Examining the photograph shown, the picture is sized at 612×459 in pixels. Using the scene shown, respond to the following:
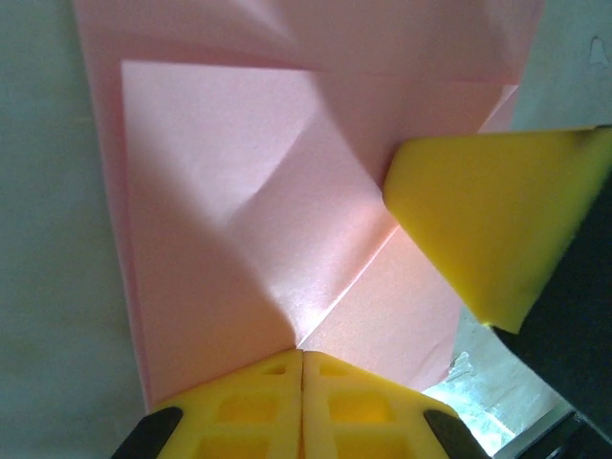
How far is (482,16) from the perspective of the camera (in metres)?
0.081

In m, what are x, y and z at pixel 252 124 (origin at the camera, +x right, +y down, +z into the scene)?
(-0.008, -0.018, 0.063)

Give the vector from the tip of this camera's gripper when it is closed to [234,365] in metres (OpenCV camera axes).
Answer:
(-0.015, -0.005, -0.011)

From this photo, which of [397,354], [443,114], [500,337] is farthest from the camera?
[397,354]

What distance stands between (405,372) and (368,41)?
4.01 inches

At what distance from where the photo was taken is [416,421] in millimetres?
60

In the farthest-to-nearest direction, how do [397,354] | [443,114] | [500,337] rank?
[397,354], [443,114], [500,337]

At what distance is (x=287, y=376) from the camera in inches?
3.00

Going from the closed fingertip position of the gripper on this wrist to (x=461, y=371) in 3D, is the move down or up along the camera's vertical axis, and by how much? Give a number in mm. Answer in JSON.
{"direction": "down", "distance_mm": 22}

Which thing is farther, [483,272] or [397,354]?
[397,354]

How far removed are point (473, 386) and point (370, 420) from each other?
116 mm

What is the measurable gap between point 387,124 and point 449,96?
0.019 metres

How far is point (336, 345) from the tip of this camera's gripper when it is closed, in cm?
1.1

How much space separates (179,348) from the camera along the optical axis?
73 mm

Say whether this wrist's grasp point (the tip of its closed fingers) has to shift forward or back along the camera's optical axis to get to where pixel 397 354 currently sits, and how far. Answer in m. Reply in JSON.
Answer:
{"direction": "forward", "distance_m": 0.024}

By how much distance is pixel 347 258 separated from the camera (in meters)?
0.088

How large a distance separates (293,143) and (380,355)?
7.3 centimetres

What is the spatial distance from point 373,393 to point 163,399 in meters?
0.042

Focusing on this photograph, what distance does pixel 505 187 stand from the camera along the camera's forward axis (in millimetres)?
59

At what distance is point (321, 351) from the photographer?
97 millimetres

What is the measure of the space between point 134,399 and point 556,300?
2.98 inches

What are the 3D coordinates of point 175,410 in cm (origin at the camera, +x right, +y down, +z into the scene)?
(-2.1, 3.0, 6.3)

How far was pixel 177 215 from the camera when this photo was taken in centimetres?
6.2

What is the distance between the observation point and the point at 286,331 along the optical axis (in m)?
0.087

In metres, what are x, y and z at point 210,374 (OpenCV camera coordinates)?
(-0.019, 0.030, 0.080)

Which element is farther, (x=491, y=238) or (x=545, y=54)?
(x=545, y=54)
